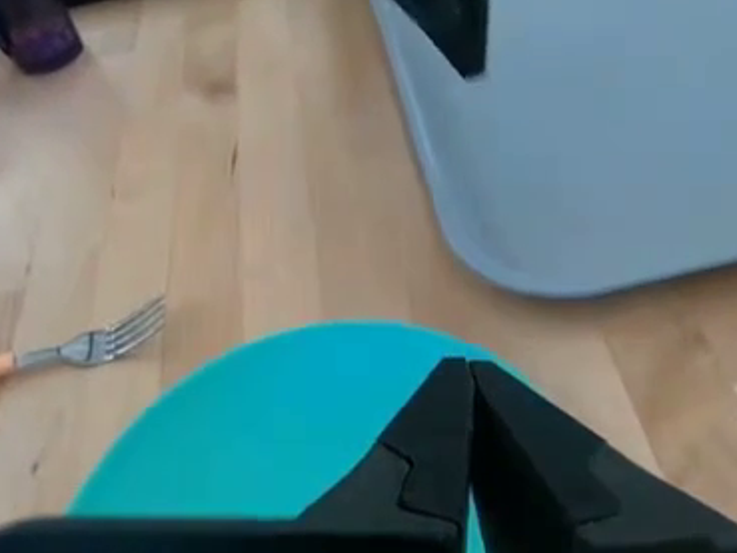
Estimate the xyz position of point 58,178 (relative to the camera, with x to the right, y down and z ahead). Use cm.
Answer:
(-22.6, -7.1, 48.8)

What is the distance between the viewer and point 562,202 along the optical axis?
1.275 ft

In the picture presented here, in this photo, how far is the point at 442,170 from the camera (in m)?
0.405

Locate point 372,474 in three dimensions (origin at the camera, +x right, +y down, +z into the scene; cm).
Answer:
(0.0, 2.1, 6.7)

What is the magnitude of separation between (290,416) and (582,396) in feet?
0.466

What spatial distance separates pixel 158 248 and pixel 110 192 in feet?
0.251

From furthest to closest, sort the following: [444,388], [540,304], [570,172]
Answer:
[570,172] > [540,304] > [444,388]

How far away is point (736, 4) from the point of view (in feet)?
1.578

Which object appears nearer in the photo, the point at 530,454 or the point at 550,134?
the point at 530,454

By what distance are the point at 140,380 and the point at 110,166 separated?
0.643 feet

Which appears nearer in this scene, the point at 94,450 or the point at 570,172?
the point at 94,450

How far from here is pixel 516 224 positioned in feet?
1.258

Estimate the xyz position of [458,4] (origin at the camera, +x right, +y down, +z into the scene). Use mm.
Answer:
(47, -141, 337)

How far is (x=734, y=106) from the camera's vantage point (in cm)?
41.4

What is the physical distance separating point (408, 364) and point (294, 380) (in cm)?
5.8

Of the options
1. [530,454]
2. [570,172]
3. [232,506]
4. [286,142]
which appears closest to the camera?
[530,454]

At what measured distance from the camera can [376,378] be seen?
321 millimetres

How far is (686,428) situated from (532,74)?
0.283 m

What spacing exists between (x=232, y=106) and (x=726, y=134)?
0.350 metres

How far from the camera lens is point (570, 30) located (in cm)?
49.5

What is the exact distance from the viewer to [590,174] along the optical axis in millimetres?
399

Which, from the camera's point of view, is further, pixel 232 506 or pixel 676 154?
pixel 676 154

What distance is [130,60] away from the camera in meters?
0.575
